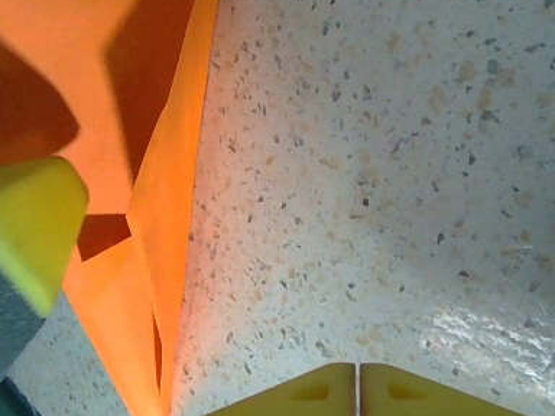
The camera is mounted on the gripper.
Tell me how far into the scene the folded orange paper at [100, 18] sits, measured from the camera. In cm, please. Approximately 18 centimeters.
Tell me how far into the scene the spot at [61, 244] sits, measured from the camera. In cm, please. Approximately 15 centimeters.
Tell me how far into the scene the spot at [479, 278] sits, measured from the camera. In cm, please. Approximately 11 centimeters.
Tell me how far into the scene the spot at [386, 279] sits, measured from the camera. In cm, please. Approximately 13 centimeters.
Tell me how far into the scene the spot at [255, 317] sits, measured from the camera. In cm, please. Approximately 18 centimeters.
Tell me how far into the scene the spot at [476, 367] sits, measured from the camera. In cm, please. Approximately 12 centimeters.
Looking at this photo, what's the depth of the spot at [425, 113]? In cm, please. I'd say 12 centimeters.
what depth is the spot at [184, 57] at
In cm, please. Somewhere near 17 centimeters.
